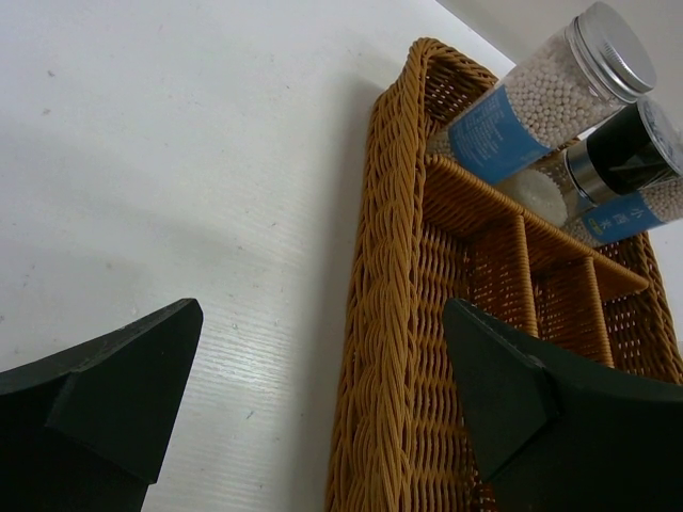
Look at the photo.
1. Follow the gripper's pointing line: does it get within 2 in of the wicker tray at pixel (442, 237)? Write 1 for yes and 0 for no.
0
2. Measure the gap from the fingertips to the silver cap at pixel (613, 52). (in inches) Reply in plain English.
I estimate 8 in.
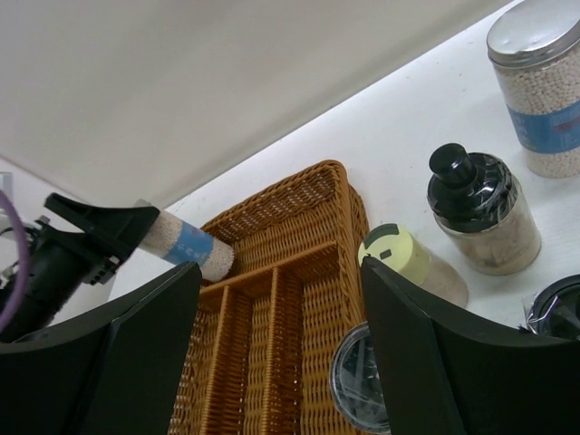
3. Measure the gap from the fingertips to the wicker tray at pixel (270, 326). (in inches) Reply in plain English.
I estimate 10 in.
